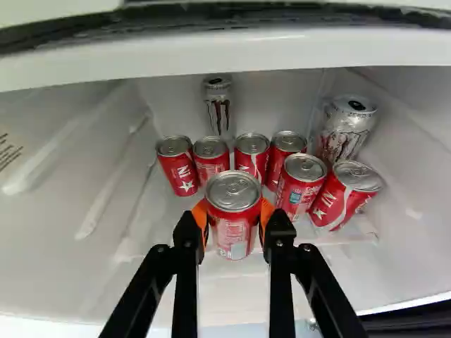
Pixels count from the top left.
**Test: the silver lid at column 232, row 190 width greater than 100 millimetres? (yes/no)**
no

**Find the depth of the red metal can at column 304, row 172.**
216 millimetres

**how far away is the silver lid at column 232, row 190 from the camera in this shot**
159 millimetres

